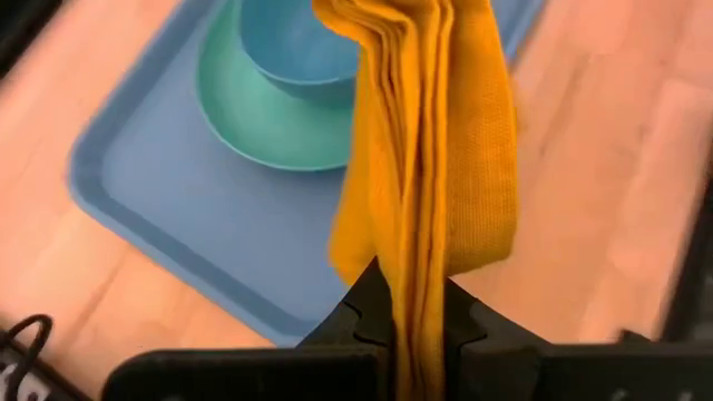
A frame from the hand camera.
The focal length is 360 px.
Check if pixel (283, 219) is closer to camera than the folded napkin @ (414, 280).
Nope
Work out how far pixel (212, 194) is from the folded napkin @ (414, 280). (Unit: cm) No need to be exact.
distance from pixel (212, 194) to the folded napkin @ (414, 280) is roughly 31 centimeters
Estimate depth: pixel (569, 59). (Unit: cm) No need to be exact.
Seen from the camera, pixel (569, 59) lies at a depth of 30 centimeters.
